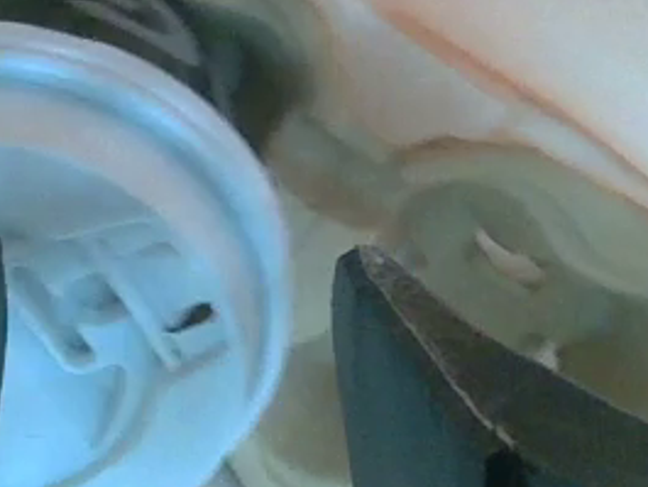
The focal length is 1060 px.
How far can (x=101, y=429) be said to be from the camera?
0.581ft

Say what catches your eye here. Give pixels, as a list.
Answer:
- pulp carrier (607, 275)

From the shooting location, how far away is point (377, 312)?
119 mm

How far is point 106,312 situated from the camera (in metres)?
0.167

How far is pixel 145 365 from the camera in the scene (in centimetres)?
17.3

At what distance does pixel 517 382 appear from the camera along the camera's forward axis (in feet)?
0.321
